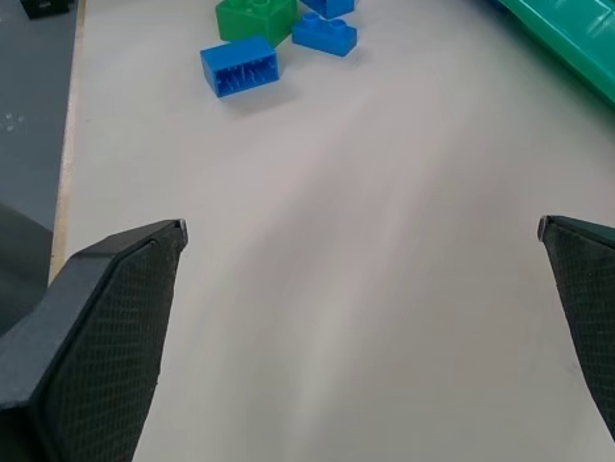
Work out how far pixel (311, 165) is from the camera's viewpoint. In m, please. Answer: 0.202 metres
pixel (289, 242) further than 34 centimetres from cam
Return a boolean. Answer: false
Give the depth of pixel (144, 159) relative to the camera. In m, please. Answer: 0.207 metres
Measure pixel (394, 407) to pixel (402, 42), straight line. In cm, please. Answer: 18.8 centimetres
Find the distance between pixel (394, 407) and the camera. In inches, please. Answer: 5.5 inches
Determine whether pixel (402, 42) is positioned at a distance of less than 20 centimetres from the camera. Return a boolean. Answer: false
